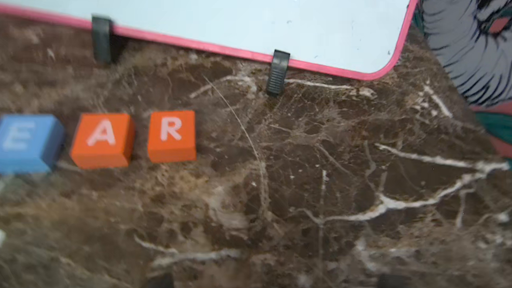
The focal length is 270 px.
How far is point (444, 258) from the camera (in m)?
0.173
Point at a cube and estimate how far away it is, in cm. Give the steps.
Pixel: (22, 148)
Edge pixels: (22, 114), (22, 173)
Size in the image = 173 - 114 = 59 px
Actual size ≈ 3.5 cm
Depth = focal length × actual size / size in the image = 270 × 3.5 / 59 = 16.0 cm
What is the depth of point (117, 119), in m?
0.175
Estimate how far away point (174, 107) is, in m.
0.206
